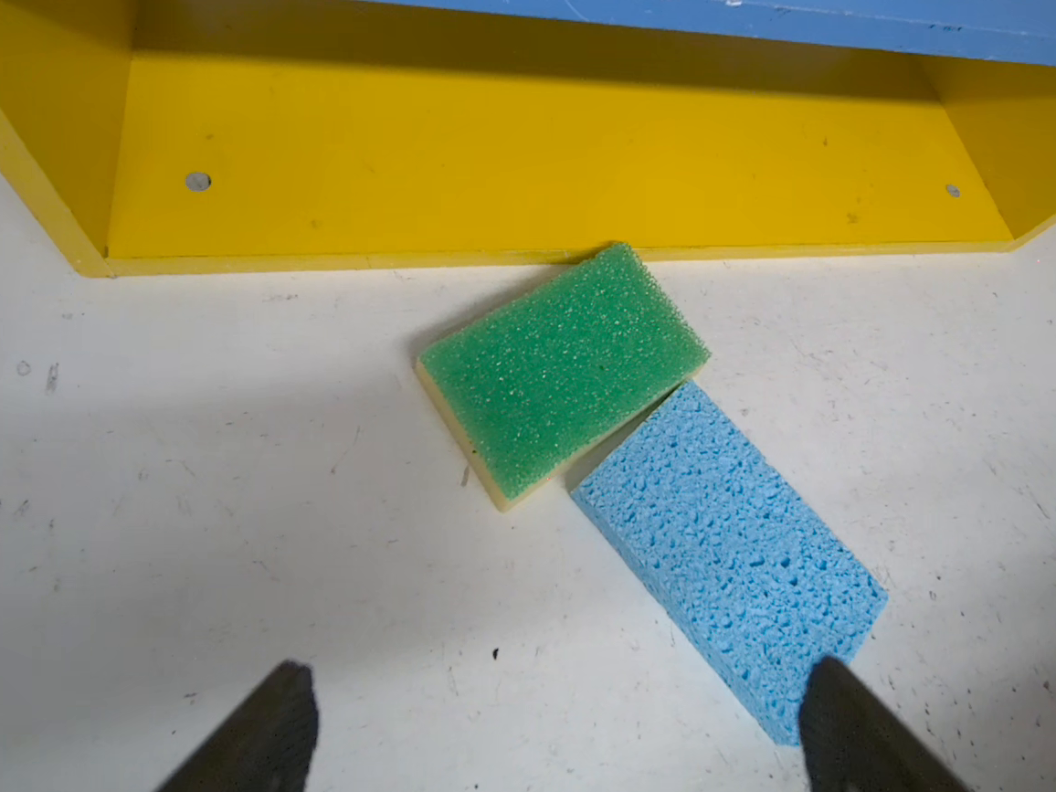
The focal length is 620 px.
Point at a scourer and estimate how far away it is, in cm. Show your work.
Location: (554, 367)
Opposite edges: (455, 436), (661, 291)
Apparent size = √((661 − 455)² + (436 − 291)²) = 252 px
True size ≈ 11.4 cm
Distance from the camera = focal length × true size / apparent size = 620 × 11.4 / 252 = 28.0 cm
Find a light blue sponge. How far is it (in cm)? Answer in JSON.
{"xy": [737, 558], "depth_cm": 25.2}
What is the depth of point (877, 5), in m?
0.210
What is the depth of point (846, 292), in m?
0.348
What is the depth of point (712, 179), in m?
0.342
